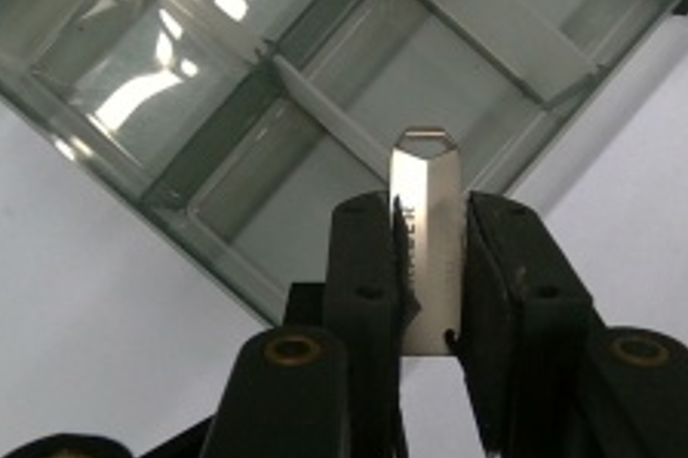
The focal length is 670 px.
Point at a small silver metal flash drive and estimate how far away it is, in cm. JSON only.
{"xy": [425, 158], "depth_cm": 10.0}
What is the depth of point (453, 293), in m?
0.099
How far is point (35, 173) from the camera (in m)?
0.196
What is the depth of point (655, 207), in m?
0.204
